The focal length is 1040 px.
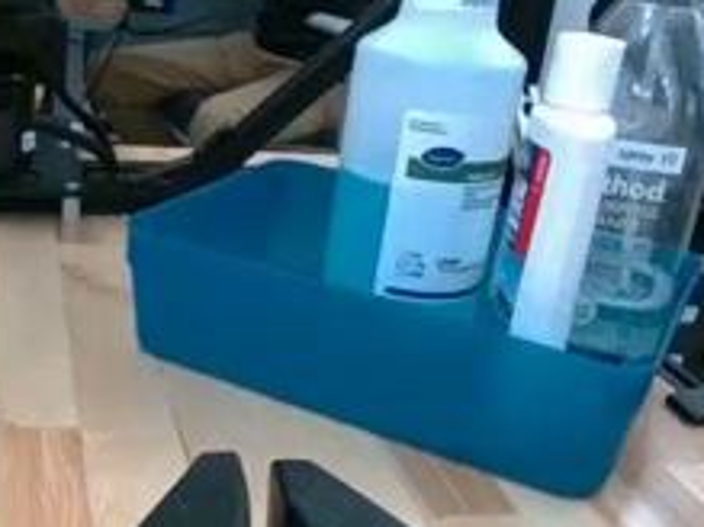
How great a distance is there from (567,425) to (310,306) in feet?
0.396

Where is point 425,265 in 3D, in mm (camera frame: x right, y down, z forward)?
(35, 1, 541)

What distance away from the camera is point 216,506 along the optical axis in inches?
3.54

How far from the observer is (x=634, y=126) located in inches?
20.10

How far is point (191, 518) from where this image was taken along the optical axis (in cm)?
8.7

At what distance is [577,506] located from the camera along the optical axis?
1.509 ft

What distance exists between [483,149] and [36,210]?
342mm

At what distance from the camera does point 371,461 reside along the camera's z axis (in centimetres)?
46.6

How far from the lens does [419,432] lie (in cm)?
47.9

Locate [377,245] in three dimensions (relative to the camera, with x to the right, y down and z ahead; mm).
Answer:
(11, -9, 552)

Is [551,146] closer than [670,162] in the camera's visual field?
Yes

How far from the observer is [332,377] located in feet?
1.598

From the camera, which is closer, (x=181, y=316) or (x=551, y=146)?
(x=551, y=146)

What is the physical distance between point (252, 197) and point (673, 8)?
0.248 meters

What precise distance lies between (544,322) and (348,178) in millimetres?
142

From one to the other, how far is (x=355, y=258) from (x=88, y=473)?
0.666ft

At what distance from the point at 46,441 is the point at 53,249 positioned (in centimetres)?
24.6

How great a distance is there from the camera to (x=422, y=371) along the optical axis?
0.466 metres

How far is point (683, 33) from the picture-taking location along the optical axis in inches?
20.04

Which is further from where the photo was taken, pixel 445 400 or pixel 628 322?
pixel 628 322

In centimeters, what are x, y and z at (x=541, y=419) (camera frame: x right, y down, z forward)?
(7.7, 6.6, 45.2)
